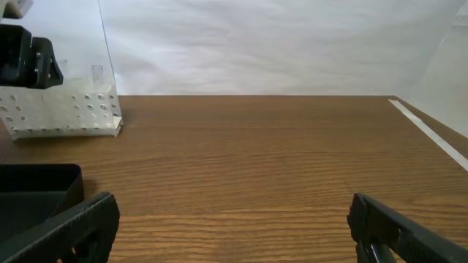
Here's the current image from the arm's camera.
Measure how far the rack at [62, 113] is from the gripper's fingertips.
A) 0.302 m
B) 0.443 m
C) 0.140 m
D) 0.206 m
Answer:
B
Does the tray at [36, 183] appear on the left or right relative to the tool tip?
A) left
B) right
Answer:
A
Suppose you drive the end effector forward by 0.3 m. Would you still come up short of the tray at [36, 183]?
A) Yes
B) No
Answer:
B
